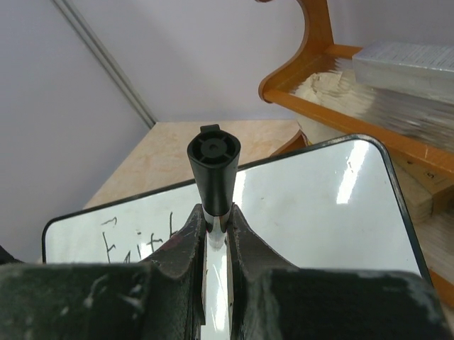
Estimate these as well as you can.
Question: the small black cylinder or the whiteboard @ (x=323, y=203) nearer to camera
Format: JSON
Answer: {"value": "small black cylinder"}

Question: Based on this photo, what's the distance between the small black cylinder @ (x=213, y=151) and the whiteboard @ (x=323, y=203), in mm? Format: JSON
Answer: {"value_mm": 200}

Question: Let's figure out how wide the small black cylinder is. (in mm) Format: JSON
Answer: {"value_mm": 13}

